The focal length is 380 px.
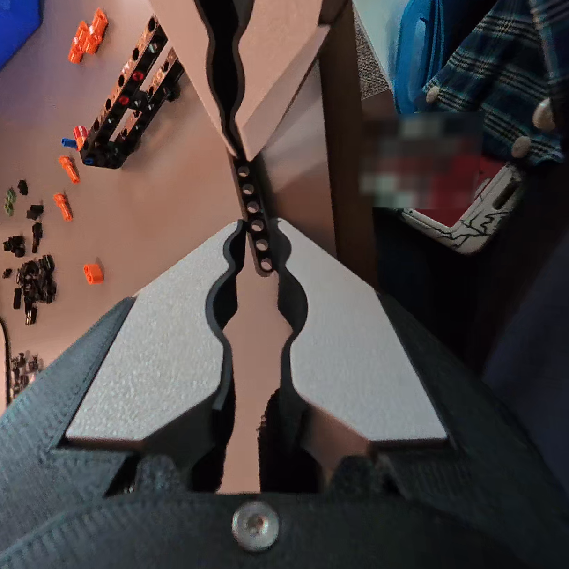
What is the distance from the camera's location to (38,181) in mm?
315

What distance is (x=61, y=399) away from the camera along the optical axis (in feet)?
0.22

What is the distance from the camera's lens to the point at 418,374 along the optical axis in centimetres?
7.8

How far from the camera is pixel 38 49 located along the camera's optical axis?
295 millimetres

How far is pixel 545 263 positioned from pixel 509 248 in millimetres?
50

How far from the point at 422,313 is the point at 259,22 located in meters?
0.15

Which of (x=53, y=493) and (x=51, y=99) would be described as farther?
(x=51, y=99)

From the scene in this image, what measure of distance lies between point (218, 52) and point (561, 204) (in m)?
0.11

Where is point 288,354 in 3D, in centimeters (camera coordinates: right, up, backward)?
(0.0, -1.4, -8.0)

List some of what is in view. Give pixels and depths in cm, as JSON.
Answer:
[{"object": "table", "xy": [150, 203], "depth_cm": 20.9}]

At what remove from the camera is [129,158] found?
0.22m

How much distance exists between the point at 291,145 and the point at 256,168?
20mm

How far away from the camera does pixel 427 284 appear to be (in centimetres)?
20.6

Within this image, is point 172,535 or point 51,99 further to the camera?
point 51,99

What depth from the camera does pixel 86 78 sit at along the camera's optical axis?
0.807 feet

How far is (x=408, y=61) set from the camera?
53.6 cm

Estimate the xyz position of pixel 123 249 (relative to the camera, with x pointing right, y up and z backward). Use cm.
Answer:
(-10.3, 2.3, -23.2)
